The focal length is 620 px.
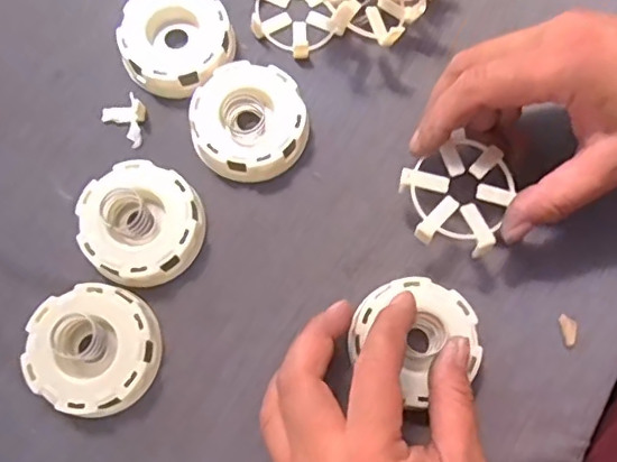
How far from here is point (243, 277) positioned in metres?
0.343

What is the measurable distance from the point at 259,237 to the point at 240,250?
0.013 meters

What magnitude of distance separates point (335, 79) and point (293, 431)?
20.7cm

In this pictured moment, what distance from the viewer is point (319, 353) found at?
0.295 m

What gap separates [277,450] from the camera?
287 millimetres

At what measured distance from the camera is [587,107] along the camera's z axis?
11.16 inches

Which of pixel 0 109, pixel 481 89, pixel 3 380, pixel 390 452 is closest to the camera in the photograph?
pixel 390 452

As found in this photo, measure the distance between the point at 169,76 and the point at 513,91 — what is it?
7.43 inches

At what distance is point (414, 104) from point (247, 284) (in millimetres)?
146

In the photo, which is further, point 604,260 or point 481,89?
point 604,260

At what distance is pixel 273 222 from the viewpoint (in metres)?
0.351

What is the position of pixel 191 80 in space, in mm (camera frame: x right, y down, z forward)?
(-68, -87, 362)

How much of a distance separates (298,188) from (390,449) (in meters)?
0.155

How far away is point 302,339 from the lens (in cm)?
29.7

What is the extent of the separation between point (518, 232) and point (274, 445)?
0.516 ft

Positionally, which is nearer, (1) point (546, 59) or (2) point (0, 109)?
(1) point (546, 59)

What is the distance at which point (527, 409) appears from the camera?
327 millimetres

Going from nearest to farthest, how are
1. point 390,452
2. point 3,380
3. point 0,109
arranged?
point 390,452
point 3,380
point 0,109

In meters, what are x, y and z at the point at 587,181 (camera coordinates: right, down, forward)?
(0.132, -0.024, 0.296)

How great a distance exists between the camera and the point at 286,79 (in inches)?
14.00

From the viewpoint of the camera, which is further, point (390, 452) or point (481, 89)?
point (481, 89)

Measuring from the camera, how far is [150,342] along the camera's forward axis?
1.044ft

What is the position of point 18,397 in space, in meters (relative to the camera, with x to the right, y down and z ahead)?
(-0.151, 0.087, 0.325)
